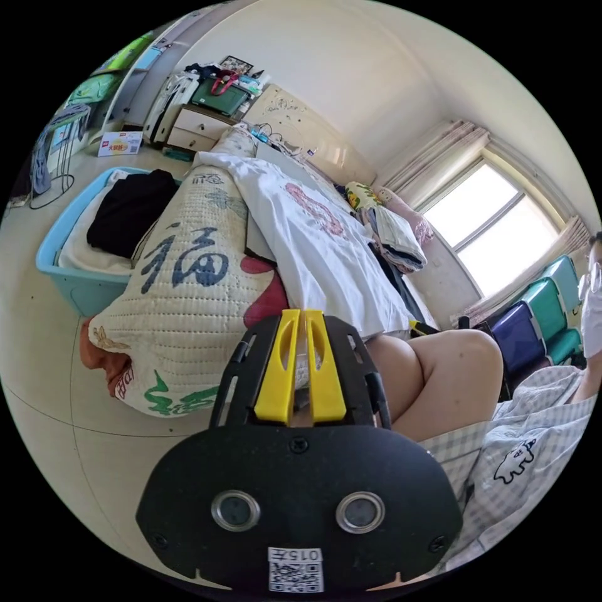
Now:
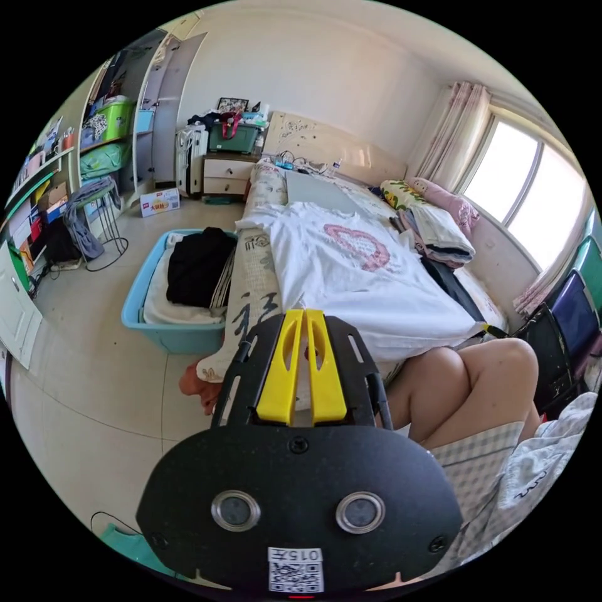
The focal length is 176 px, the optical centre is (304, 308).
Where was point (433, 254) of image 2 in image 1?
[387, 254]
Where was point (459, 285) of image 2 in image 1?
[406, 289]
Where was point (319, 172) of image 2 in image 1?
[291, 153]
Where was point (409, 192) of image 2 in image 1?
[373, 197]
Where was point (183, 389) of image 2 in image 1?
[83, 360]
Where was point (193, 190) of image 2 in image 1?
[157, 138]
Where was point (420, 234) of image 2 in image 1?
[378, 233]
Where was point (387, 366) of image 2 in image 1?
hidden
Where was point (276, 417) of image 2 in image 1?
on the gripper
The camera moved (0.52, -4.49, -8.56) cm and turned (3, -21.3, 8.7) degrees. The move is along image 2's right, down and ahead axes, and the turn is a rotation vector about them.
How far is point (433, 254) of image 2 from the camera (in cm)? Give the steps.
Same point in image 1: (387, 254)
Lens distortion: too large to triangulate
Estimated depth ≈ 67.7 cm
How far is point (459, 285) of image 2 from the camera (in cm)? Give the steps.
Same point in image 1: (406, 289)
Lens distortion: too large to triangulate
Estimated depth ≈ 66.3 cm
